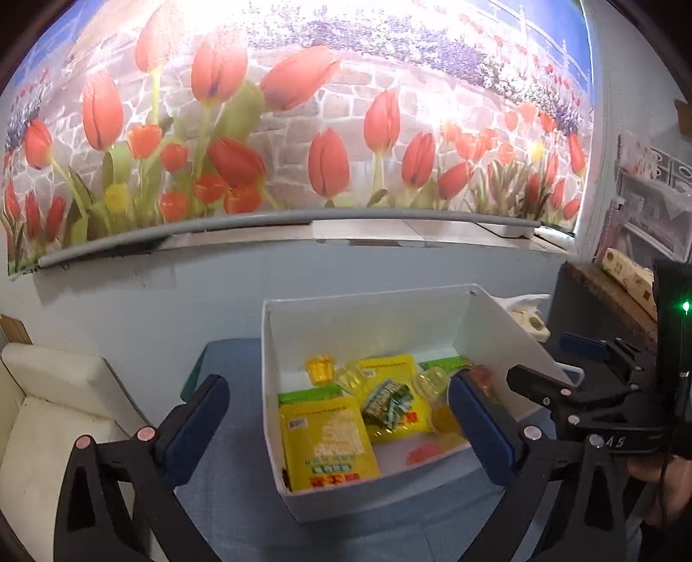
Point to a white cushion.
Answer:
(56, 389)

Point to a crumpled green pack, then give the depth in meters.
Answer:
(387,400), 0.274 meters

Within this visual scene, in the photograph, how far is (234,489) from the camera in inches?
8.07

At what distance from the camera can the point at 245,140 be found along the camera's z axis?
29.6cm

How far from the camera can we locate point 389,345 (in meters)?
0.364

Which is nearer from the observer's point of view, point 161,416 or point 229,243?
point 229,243

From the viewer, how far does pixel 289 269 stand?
44.2 cm

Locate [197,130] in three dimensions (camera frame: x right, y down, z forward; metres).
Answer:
(-0.196, -0.229, 0.268)

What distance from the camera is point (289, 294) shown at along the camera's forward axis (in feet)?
1.525

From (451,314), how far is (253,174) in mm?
345

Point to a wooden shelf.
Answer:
(605, 280)

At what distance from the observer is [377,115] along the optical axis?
31.4cm

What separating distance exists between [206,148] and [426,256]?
0.407 m

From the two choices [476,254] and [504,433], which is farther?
[476,254]

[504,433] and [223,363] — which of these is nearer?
[504,433]

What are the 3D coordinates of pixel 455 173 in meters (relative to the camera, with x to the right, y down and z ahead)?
(0.198, -0.219, 0.396)

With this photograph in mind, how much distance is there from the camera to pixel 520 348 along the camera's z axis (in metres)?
0.265

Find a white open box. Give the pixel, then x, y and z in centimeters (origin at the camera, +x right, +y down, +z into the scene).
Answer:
(368, 299), at (3.2, 0.0, 31.5)

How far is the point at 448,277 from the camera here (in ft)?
1.650

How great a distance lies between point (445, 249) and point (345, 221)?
0.655ft

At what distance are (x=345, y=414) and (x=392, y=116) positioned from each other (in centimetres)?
40.4
